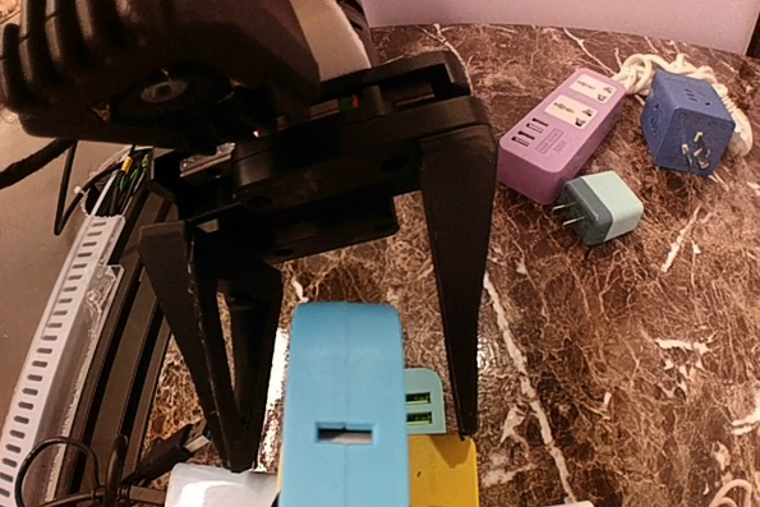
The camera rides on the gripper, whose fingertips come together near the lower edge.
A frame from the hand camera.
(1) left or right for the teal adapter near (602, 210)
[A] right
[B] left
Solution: A
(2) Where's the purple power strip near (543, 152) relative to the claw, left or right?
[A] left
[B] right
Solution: B
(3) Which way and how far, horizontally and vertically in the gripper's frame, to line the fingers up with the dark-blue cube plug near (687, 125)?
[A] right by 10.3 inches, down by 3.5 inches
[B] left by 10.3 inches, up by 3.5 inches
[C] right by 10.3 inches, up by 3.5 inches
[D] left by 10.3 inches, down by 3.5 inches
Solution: C
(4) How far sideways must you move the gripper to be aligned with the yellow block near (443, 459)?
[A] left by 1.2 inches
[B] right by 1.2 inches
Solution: B
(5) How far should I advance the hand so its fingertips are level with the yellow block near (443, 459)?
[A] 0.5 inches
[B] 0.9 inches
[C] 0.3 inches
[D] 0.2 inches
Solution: B
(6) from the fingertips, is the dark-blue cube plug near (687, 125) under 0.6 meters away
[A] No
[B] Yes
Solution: B
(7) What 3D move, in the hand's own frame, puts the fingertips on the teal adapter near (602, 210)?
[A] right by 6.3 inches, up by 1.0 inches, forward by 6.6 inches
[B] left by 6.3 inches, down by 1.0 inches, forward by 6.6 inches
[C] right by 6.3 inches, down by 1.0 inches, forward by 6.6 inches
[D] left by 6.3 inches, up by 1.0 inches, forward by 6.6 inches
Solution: A
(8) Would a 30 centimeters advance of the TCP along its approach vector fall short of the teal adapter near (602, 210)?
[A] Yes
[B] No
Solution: B
